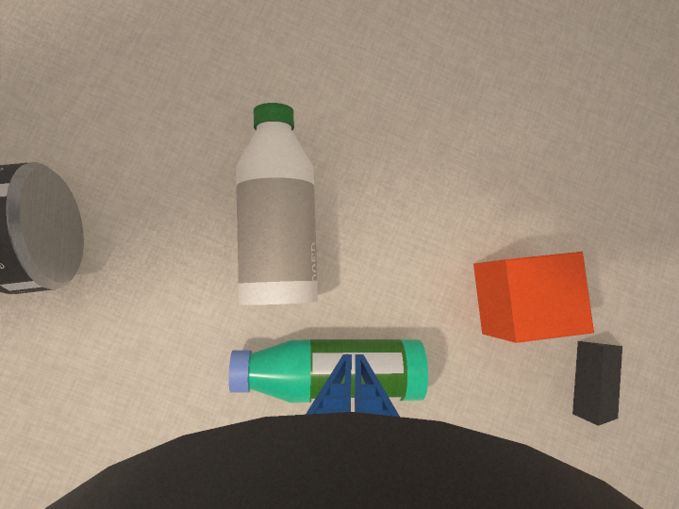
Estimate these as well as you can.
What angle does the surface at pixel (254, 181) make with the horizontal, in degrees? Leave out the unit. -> 28
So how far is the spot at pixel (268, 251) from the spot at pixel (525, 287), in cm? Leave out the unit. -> 18.1
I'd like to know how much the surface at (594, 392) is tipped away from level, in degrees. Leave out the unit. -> 90
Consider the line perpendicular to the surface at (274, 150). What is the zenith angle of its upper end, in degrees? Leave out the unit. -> 29
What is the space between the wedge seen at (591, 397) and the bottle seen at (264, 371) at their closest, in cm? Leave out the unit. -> 13.8
